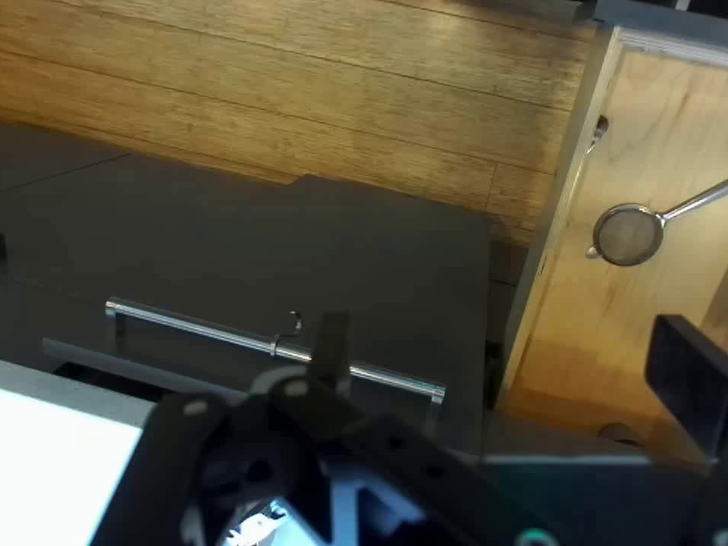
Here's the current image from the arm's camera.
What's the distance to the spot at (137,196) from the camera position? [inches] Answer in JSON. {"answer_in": 41.5}
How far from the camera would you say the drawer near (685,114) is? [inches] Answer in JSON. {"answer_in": 23.4}
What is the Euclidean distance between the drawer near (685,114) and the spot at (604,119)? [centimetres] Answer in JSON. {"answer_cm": 8.4}
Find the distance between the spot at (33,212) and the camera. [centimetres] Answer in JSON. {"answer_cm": 91.1}
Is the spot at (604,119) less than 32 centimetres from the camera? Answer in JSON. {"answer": false}
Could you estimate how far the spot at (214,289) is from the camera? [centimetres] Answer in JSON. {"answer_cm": 71.9}
